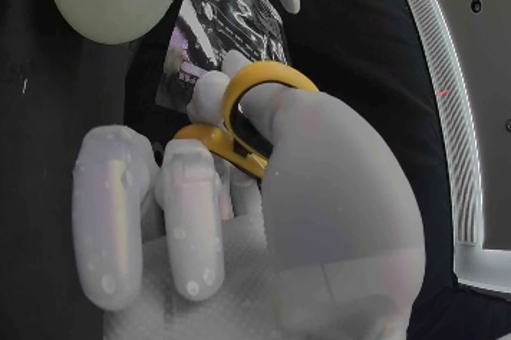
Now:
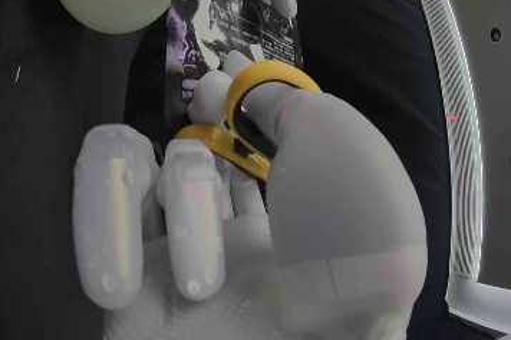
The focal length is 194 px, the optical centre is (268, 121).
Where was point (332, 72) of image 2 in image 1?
[320, 64]
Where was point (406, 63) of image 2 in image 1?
[392, 46]
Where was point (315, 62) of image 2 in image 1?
[302, 57]
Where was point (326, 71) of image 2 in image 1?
[314, 63]
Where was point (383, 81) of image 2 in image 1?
[370, 65]
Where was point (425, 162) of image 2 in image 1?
[419, 139]
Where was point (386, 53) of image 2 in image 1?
[371, 39]
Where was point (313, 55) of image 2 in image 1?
[300, 50]
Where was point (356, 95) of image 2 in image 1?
[345, 83]
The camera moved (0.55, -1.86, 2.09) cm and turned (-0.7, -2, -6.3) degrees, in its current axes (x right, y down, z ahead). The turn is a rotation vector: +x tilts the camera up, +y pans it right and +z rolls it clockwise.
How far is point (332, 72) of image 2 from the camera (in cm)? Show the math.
Match in image 1: (320, 64)
Lens distortion: too large to triangulate
Depth by eye ~ 83.5 cm
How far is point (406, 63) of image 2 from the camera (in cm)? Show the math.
Match in image 1: (392, 46)
Lens distortion: too large to triangulate
Depth by eye ~ 100.4 cm
